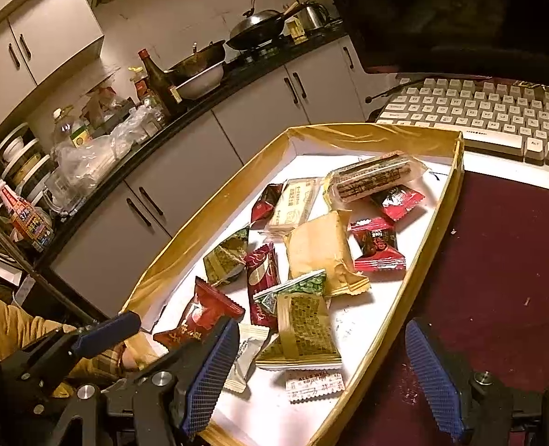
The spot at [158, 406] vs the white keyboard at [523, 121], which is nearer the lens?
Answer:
the spot at [158, 406]
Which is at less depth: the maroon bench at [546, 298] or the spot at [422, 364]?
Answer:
the spot at [422, 364]
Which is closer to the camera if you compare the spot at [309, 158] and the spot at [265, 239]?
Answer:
the spot at [265, 239]
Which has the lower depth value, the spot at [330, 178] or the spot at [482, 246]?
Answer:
the spot at [482, 246]
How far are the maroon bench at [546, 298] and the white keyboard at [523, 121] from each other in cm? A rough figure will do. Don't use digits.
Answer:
twenty centimetres
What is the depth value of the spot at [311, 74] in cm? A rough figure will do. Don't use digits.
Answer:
one hundred fourteen centimetres
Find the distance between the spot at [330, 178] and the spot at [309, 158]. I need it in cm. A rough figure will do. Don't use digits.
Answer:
eleven centimetres
